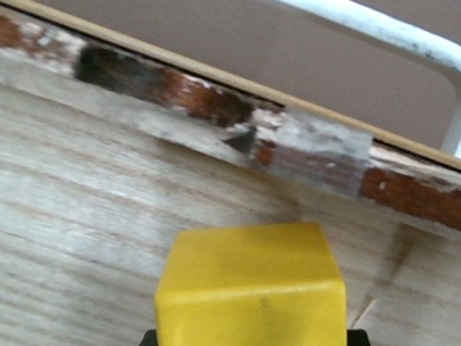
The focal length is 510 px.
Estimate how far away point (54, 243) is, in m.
0.176
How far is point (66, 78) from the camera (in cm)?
10.6
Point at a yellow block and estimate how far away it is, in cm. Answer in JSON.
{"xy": [251, 300], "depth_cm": 12.9}
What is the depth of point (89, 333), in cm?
18.3
